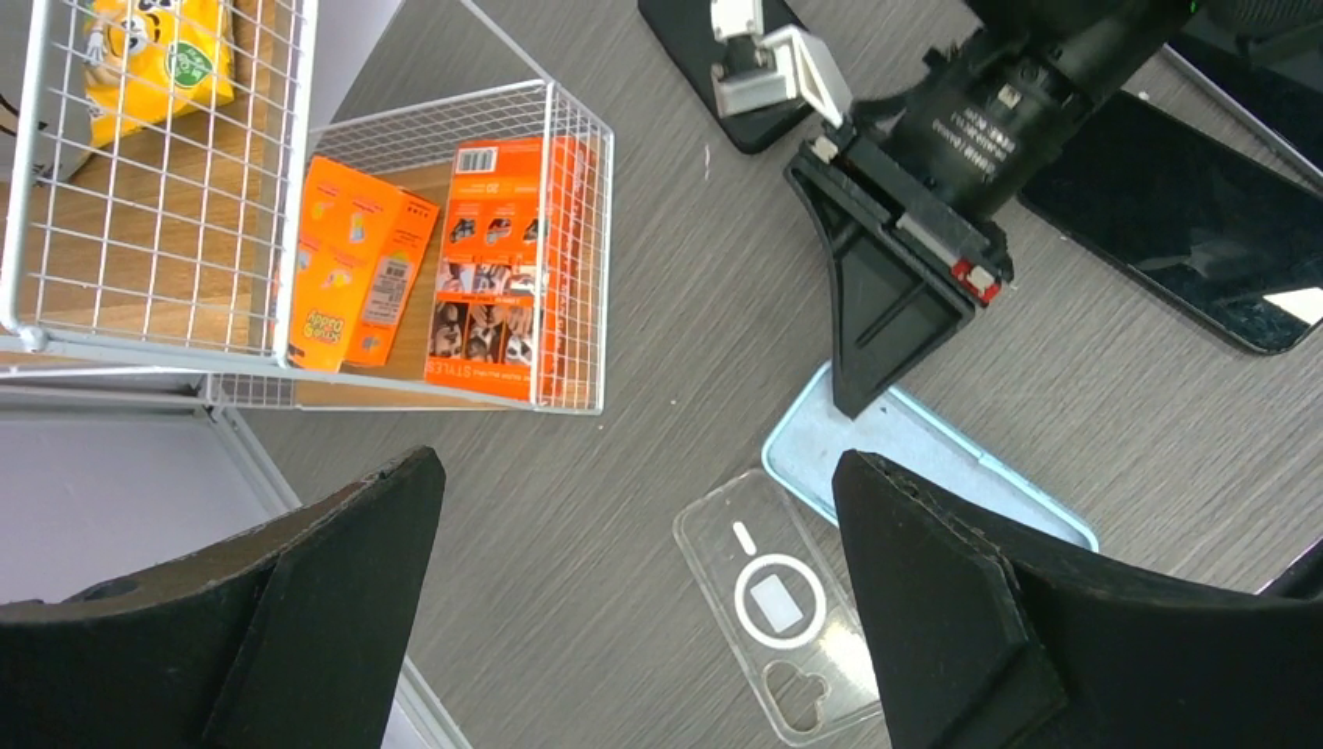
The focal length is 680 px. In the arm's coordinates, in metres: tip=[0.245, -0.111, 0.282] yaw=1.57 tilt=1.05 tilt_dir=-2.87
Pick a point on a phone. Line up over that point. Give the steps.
Phone: at (1205, 225)
Spot straight below the gripper: (849, 456)
Error right in the picture ≈ 0.175 m
Error up in the picture ≈ 0.111 m
Picture right, in the arm's axes = (cos(yaw), sin(yaw)) = (cos(1.57), sin(1.57)) = (0.001, 1.000)
Picture up, in the arm's axes = (-sin(yaw), cos(yaw)) = (-1.000, 0.001)
Move = error right × picture right + error up × picture up = 0.175 × (0.001, 1.000) + 0.111 × (-1.000, 0.001) = (-0.111, 0.175) m
Goal = tip + move = (0.245, -0.111) + (-0.111, 0.175) = (0.134, 0.064) m
Distance to move = √((-0.111)² + 0.175²) = 0.207 m
Lined up to begin with (within 0.02 m)? 0.207 ≥ 0.02, so no
